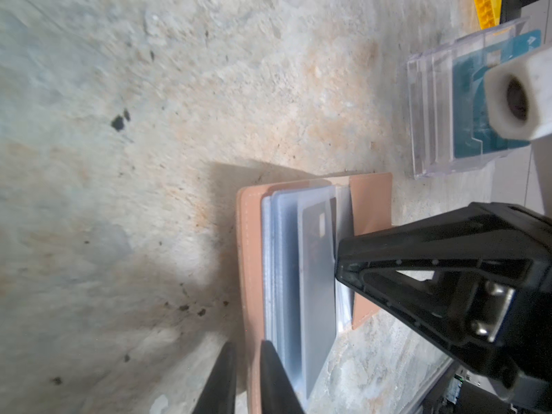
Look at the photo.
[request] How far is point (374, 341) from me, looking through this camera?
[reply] Approximately 0.213 m.
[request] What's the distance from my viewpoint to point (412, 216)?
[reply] That's 0.253 m.
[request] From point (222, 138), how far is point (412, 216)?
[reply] Best guess: 0.226 m.
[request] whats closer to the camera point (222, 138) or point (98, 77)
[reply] I'd say point (98, 77).
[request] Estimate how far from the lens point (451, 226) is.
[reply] Depth: 0.128 m.
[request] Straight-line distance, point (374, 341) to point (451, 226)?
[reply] They're about 0.135 m apart.
